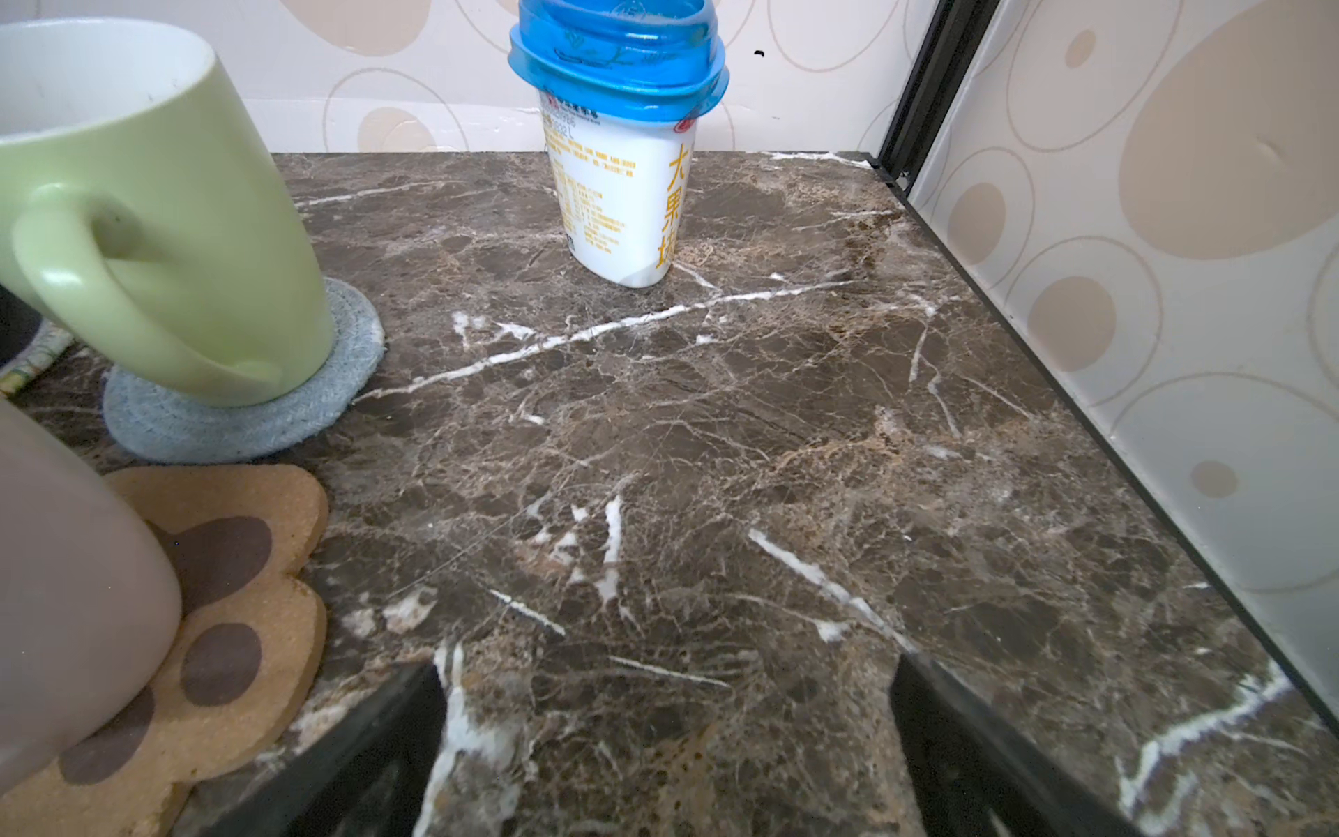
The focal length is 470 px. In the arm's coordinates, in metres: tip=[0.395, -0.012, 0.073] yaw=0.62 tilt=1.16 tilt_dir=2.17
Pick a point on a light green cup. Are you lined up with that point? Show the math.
Light green cup: pixel (145, 217)
Spot straight below the gripper: (652, 735)
Offset right in the image ≈ -0.143 m
Offset up in the image ≈ 0.099 m
Image right, in the arm's axes = (cos(yaw), sin(yaw)) = (cos(0.62), sin(0.62)) = (0.814, 0.581)
Image up, in the arm's axes = (-sin(yaw), cos(yaw)) = (-0.581, 0.814)
Move = offset right * image right + offset up * image up = -0.143 * (0.814, 0.581) + 0.099 * (-0.581, 0.814) = (-0.174, -0.002) m
Target = tip + move = (0.395, -0.012) + (-0.174, -0.002) = (0.221, -0.014) m
Distance to move = sqrt((-0.174)^2 + (-0.002)^2) = 0.174 m
Lined up (within 0.02 m)? 0.174 >= 0.02, so no
